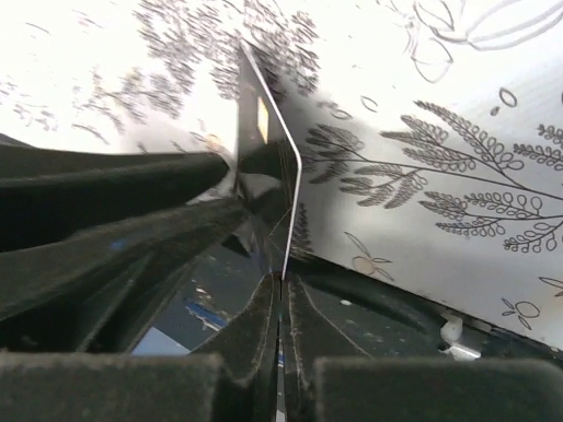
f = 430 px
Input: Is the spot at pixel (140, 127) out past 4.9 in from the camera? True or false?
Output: True
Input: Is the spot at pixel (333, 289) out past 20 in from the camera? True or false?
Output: False
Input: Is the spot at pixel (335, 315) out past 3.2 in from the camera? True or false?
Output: True
